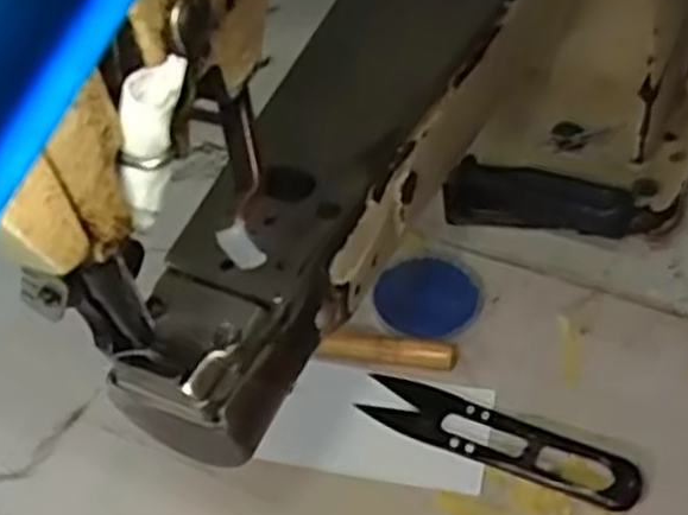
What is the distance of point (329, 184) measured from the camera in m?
0.268

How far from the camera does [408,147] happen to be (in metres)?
0.282

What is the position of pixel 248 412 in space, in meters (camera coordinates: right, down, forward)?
(-0.025, 0.042, 0.245)

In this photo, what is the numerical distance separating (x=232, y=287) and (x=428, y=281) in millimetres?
187

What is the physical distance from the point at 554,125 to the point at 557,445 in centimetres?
15.8

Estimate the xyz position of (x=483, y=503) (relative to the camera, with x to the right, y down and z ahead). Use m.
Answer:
(0.056, 0.099, 0.359)

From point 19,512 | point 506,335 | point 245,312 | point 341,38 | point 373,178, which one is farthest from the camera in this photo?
point 506,335

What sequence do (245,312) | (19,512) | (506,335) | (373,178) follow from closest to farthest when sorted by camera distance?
(245,312)
(373,178)
(19,512)
(506,335)

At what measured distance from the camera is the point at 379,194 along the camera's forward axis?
275 millimetres

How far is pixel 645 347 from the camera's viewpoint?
0.399 m

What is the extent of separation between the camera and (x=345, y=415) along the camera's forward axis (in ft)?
1.280

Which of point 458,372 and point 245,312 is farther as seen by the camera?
point 458,372

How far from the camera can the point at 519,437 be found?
373 millimetres

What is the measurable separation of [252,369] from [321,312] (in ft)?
0.102

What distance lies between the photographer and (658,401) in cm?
38.4

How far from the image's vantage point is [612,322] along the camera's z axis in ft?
1.333

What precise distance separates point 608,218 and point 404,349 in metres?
0.116

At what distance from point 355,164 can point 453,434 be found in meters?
0.150

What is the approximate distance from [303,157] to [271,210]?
2.2 centimetres

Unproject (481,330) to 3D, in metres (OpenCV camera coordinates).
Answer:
(0.062, 0.033, 0.409)

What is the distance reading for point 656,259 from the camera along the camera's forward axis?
0.426 m

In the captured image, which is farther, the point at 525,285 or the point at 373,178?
the point at 525,285
